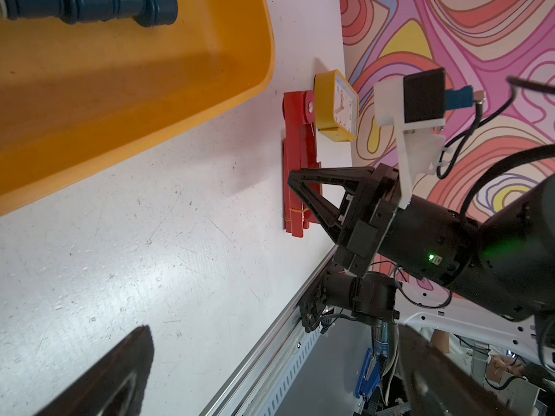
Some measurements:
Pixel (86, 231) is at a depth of 0.190 meters.
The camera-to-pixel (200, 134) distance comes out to 0.269 meters.
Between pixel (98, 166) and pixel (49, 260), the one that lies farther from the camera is pixel (49, 260).
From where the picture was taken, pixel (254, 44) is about 0.258 meters away.
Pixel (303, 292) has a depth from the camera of 0.476 meters.
